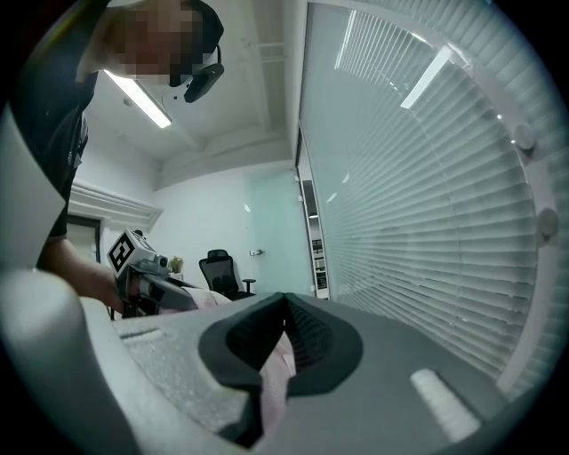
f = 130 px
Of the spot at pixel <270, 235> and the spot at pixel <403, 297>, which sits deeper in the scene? spot at pixel <270, 235>
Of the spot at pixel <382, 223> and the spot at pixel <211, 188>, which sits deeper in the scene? spot at pixel <211, 188>
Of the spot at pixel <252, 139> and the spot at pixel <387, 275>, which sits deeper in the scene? spot at pixel <252, 139>
